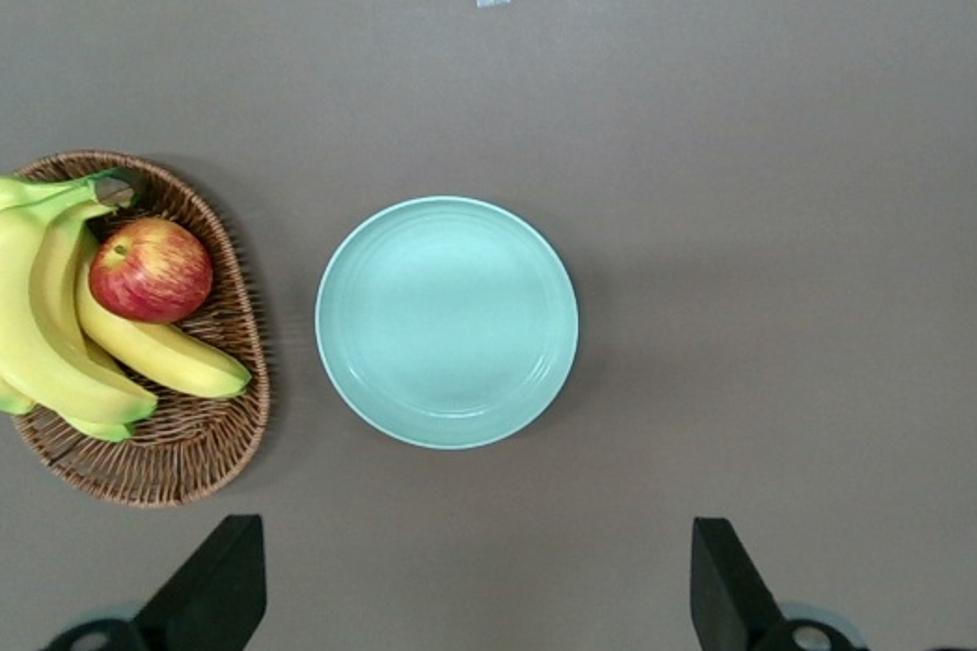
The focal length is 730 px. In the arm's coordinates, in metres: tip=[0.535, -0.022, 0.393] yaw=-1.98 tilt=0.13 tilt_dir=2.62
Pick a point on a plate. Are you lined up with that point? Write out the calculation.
Plate: at (444, 321)
Where the gripper would land: (519, 232)
Offset right in the picture: about -0.059 m
Offset up in the picture: about -0.072 m
Picture right, in the arm's axes = (cos(yaw), sin(yaw)) = (cos(-1.98), sin(-1.98)) = (-0.398, -0.917)
Picture up, in the arm's axes = (-sin(yaw), cos(yaw)) = (0.917, -0.398)
Move = offset right * picture right + offset up * picture up = -0.059 * (-0.398, -0.917) + (-0.072) * (0.917, -0.398) = (-0.043, 0.083) m
Goal = tip + move = (0.535, -0.022) + (-0.043, 0.083) = (0.492, 0.061) m
Distance to move = sqrt((-0.043)^2 + 0.083^2) = 0.093 m
Lined up (within 0.02 m)? 0.093 >= 0.02, so no
